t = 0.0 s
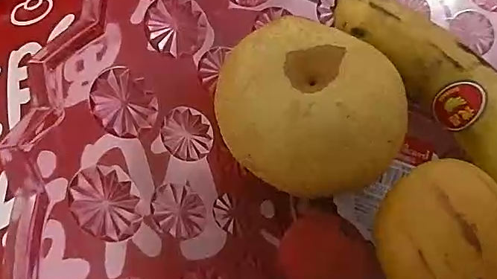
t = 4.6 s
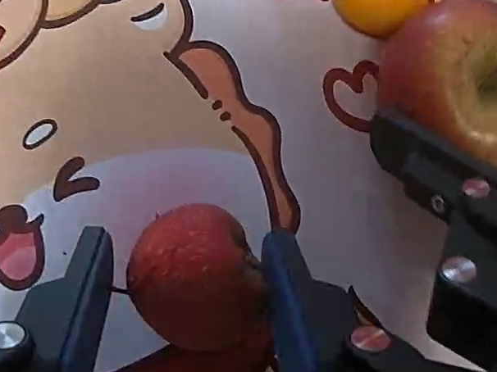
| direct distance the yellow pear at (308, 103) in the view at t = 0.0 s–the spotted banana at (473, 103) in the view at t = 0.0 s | 7.0 centimeters |
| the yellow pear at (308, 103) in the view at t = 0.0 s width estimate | 6.9 centimeters |
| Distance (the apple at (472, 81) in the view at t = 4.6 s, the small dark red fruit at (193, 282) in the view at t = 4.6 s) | 9.5 centimeters |
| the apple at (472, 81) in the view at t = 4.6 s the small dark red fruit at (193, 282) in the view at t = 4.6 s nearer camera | the small dark red fruit |
